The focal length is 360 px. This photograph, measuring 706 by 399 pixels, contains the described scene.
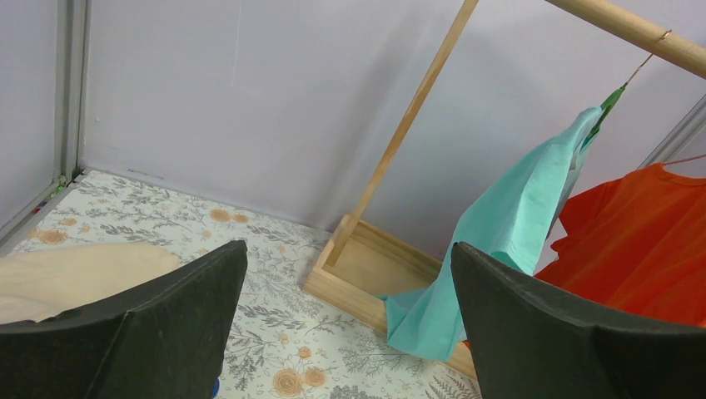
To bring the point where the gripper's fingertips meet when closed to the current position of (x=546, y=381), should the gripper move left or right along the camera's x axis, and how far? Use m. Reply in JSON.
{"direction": "right", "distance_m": 0.044}

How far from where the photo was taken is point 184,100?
62.8 cm

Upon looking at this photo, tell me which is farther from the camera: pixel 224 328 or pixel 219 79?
pixel 219 79

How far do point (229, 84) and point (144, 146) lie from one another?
0.20m

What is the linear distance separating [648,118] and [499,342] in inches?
36.58

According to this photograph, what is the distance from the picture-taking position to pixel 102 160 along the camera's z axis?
0.67 m

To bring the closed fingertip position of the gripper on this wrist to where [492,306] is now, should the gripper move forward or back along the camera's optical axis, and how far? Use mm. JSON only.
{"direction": "back", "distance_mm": 43}

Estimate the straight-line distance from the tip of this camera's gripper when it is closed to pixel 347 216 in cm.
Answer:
59.7

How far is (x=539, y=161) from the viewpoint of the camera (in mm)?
362

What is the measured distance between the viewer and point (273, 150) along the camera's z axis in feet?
2.29

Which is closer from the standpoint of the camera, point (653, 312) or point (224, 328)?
point (224, 328)

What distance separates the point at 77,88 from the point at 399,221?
2.148ft

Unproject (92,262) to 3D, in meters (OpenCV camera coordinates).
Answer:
(-0.347, 0.078, 0.470)

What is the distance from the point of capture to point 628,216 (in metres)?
0.56

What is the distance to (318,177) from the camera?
74.2 cm

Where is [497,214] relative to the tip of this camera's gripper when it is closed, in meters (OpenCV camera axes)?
(0.153, -0.007, 0.229)

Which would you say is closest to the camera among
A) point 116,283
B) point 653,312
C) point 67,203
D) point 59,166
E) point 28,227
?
point 653,312

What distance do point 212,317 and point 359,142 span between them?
61.9 centimetres

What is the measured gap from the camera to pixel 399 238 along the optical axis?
856 mm

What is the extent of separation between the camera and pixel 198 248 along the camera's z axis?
1.966 ft

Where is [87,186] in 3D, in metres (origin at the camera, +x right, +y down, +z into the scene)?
(-0.462, -0.029, 0.611)

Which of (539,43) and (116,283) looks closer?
(116,283)

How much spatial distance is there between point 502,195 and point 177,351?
0.35 m

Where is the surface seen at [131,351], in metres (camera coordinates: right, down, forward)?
(-0.046, 0.031, 0.073)

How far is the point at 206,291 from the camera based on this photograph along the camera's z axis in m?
0.11

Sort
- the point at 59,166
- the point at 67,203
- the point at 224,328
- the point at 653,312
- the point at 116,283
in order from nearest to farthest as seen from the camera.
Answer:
the point at 224,328
the point at 653,312
the point at 116,283
the point at 67,203
the point at 59,166

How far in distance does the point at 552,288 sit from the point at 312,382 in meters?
0.46
